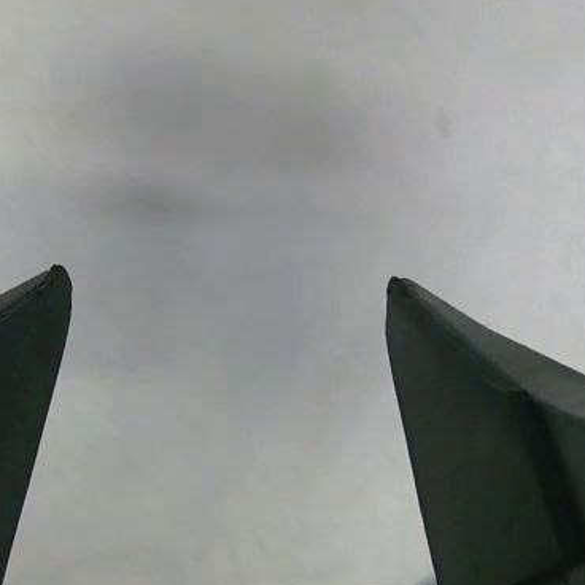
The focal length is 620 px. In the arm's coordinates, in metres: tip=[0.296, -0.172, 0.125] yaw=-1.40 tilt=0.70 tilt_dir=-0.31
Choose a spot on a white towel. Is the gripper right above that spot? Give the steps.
White towel: at (244, 77)
Where the gripper would land: (135, 187)
Gap right in the picture: about 0.046 m
Gap up in the picture: about 0.043 m
Picture right, in the arm's axes = (cos(yaw), sin(yaw)) = (cos(-1.40), sin(-1.40)) = (0.170, -0.985)
Picture up, in the arm's axes = (-sin(yaw), cos(yaw)) = (0.985, 0.170)
Move = gap right * picture right + gap up * picture up = 0.046 * (0.170, -0.985) + 0.043 * (0.985, 0.170) = (0.050, -0.038) m
Goal = tip + move = (0.296, -0.172) + (0.050, -0.038) = (0.346, -0.210) m
Length of the move = sqrt(0.050^2 + (-0.038)^2) = 0.063 m
Lined up (within 0.02 m)? 0.063 >= 0.02, so no
